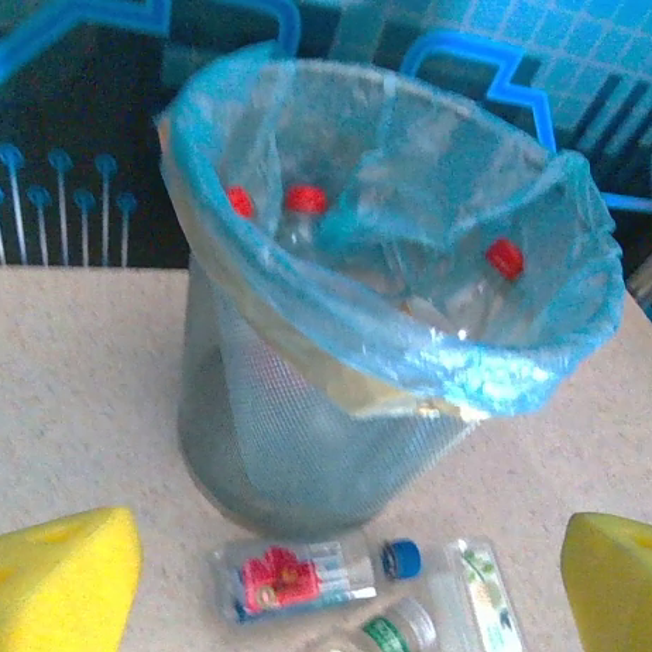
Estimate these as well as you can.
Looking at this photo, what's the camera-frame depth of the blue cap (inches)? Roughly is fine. 17 in
